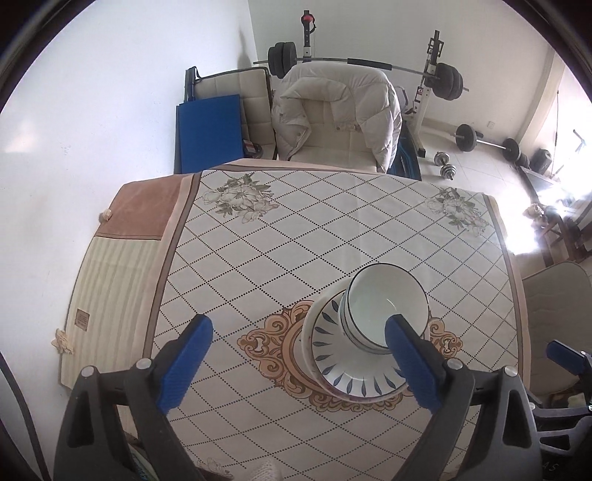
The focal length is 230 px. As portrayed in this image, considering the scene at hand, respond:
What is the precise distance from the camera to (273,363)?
1.125 feet

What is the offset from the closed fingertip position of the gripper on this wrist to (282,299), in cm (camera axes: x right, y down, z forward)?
(-2.6, 5.0, 26.3)

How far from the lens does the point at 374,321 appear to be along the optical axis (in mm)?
247

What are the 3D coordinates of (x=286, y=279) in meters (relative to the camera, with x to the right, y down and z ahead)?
(-0.019, 0.050, 0.411)

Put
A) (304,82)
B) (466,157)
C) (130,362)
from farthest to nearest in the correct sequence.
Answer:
(466,157) → (304,82) → (130,362)

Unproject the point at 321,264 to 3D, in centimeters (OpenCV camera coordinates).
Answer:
(4.4, 2.4, 42.0)

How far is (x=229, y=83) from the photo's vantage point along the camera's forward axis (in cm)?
81.0

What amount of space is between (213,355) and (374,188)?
0.492 m

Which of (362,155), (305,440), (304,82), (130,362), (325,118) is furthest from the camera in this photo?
(362,155)

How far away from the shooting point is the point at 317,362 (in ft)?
0.985

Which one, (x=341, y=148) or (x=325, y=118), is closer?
(x=325, y=118)

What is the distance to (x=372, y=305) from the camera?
0.259m

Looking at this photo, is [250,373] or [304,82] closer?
[250,373]

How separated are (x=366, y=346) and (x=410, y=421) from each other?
20.9cm

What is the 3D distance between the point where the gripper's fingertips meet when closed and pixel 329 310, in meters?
0.222

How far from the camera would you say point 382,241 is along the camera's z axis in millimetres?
434

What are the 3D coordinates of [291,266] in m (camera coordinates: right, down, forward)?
(-0.011, 0.027, 0.423)

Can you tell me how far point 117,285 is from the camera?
0.423 metres

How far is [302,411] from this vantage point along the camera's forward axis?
0.301m

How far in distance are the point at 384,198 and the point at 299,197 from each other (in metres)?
0.196

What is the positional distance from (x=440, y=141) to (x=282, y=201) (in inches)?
83.64

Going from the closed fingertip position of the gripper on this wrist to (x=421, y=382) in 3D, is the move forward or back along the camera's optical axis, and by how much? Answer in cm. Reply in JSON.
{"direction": "back", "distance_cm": 5.8}

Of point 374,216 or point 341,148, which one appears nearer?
point 374,216

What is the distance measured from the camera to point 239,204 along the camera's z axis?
1.645 feet

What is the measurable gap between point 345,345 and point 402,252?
0.218 meters

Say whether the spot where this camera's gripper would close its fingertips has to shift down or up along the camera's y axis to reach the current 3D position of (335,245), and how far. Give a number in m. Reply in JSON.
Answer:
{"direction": "up", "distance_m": 0.046}

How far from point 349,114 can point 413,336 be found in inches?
39.45
